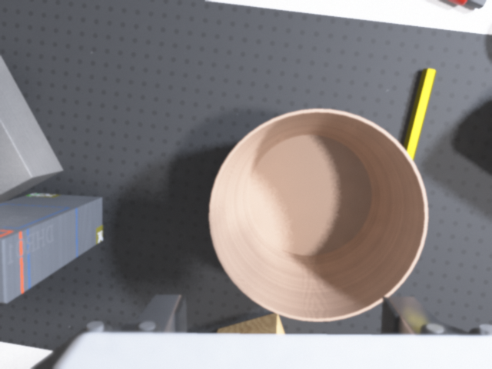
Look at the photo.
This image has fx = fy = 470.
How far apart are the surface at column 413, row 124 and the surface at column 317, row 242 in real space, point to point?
about 9 centimetres
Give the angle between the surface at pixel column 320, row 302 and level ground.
about 82 degrees
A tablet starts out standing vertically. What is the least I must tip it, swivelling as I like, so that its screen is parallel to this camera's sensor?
about 81 degrees
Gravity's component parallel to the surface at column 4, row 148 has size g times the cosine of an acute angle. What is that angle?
about 90 degrees
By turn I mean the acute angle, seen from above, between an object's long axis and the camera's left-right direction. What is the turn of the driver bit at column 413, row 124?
about 79 degrees
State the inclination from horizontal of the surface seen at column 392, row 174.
about 78 degrees
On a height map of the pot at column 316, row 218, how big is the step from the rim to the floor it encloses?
about 6 centimetres
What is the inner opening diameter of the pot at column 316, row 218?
about 10 centimetres
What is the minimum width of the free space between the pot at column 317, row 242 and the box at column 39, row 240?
about 8 centimetres
